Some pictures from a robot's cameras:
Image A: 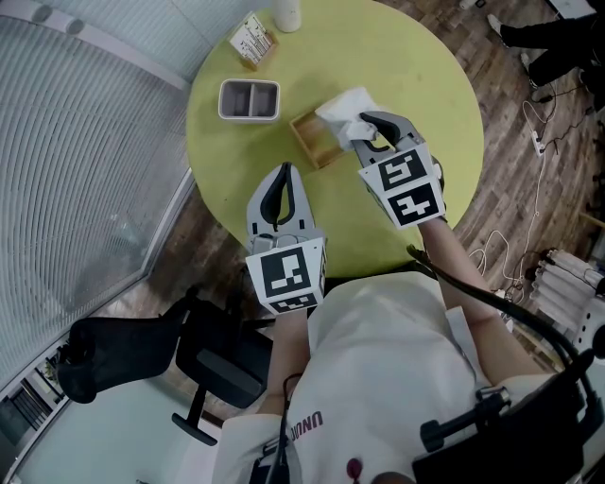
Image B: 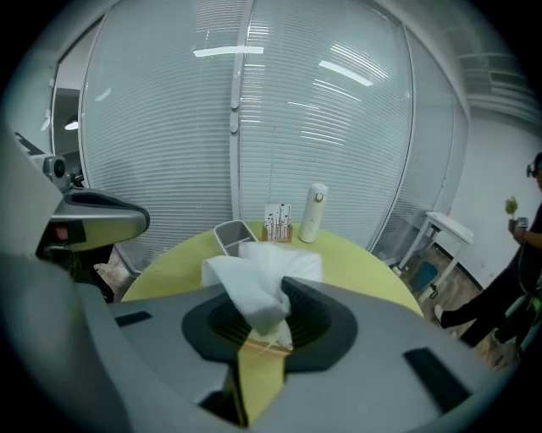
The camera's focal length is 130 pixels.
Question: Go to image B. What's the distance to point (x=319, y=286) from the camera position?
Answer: Roughly 0.084 m.

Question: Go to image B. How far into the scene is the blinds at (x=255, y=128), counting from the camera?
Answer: About 0.463 m from the camera.

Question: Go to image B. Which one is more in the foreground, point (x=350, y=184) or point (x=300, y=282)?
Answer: That's point (x=300, y=282).

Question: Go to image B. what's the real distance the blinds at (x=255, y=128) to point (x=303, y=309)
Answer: Around 0.581 m.

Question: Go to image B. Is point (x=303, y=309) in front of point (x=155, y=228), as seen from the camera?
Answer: yes

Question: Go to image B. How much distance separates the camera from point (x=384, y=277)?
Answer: The depth is 0.287 m.

